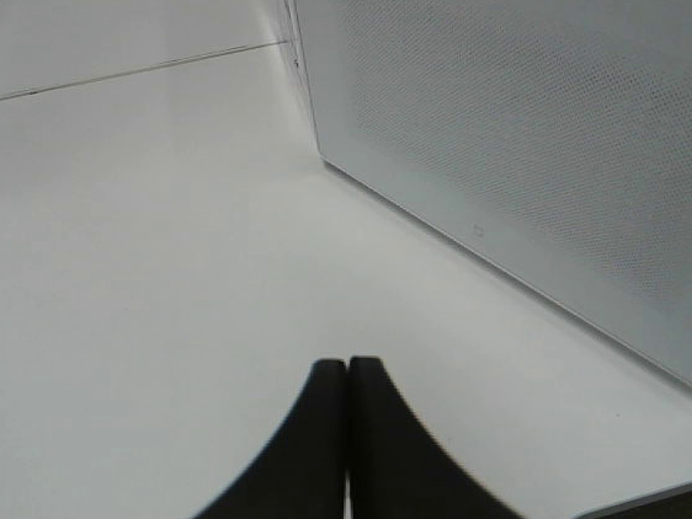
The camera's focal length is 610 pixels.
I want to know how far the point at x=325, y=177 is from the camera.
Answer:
That's 55.0 centimeters.
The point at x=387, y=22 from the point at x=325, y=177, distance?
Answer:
Looks like 19.2 centimeters.
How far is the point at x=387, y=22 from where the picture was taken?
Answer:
About 37.9 centimeters.
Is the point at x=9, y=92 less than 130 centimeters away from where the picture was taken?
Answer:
yes
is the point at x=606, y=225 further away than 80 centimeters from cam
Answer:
no
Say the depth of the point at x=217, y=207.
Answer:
About 54.1 centimeters.
